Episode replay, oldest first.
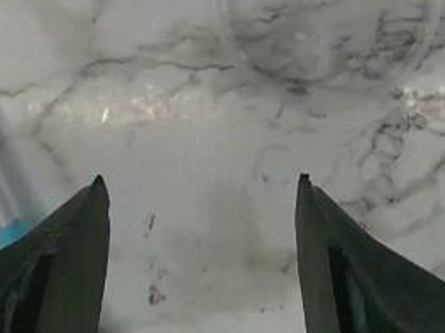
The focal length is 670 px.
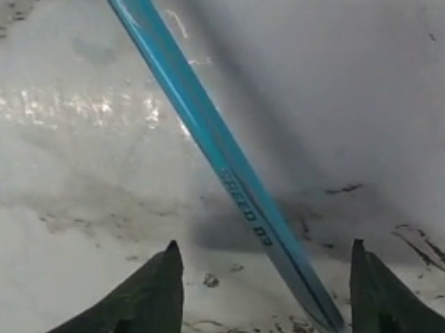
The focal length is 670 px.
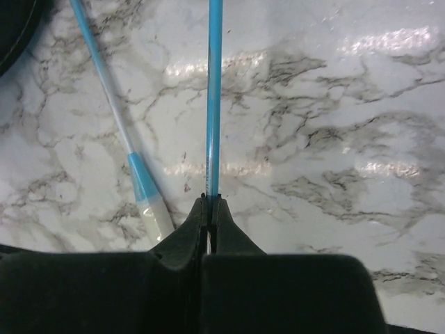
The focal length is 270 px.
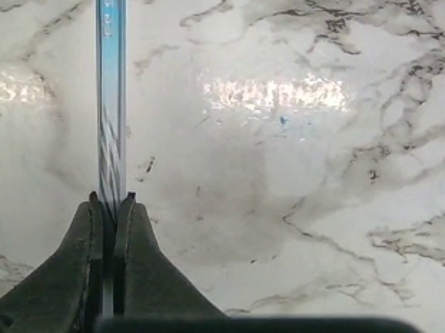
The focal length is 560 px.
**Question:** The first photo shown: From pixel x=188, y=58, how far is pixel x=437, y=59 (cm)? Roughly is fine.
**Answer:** 8

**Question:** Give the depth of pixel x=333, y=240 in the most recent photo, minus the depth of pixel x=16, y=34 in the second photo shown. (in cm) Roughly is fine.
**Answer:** 6

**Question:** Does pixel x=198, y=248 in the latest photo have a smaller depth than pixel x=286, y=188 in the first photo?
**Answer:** yes

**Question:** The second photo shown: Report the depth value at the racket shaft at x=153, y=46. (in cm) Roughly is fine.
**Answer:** 13

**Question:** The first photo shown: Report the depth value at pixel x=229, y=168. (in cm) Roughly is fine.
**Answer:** 23

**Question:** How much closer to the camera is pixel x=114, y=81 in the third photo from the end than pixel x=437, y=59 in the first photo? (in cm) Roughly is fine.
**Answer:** 6

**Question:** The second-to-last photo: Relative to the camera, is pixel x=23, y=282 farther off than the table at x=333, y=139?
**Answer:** no

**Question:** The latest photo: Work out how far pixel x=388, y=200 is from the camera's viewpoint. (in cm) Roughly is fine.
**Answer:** 20

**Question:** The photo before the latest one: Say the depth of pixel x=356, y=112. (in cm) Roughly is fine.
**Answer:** 19

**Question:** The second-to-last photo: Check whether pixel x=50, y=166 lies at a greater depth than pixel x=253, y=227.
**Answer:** yes

